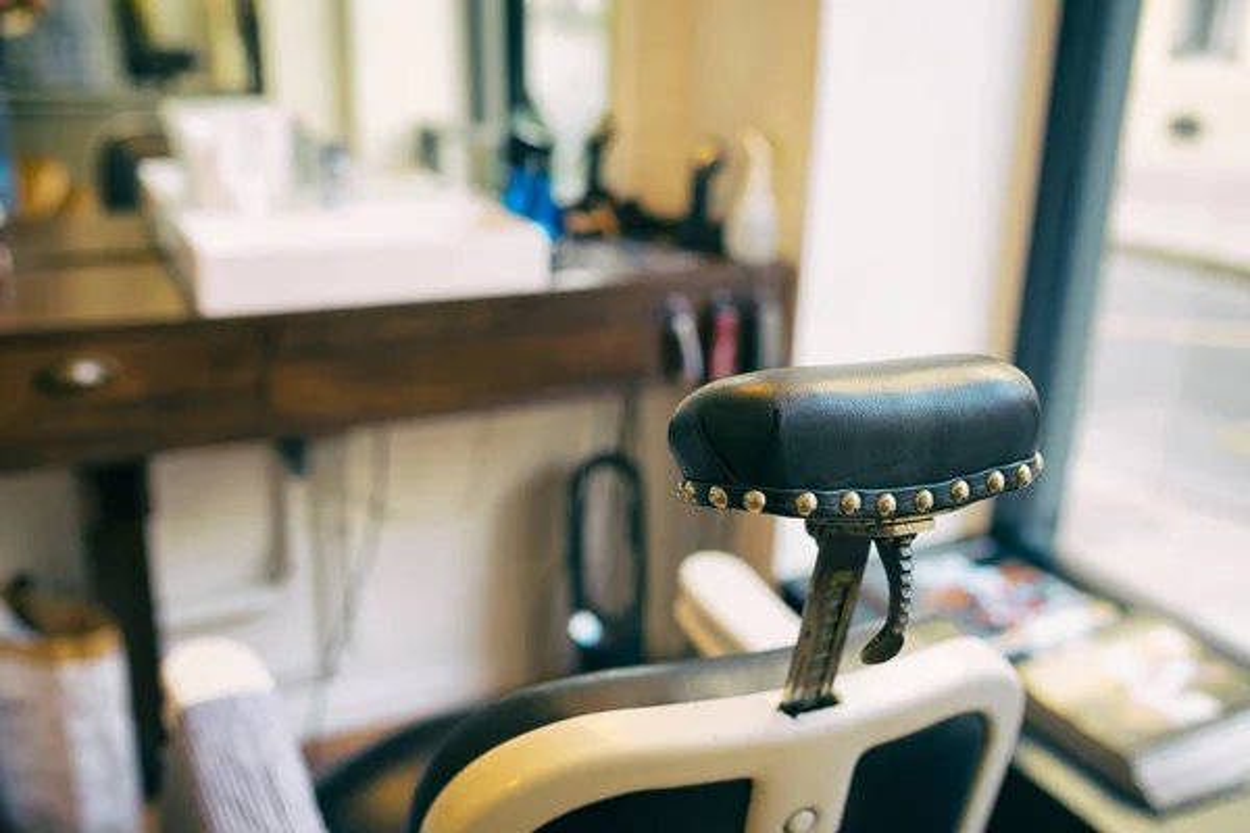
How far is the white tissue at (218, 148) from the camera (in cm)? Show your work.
Edges: (161, 120), (291, 120)
True span ≈ 20.4 cm
Apparent span = 291 − 161 = 130 px
Focal length ≈ 1130 px
Distance = focal length × true span / apparent span = 1130 × 20.4 / 130 = 177.3 cm
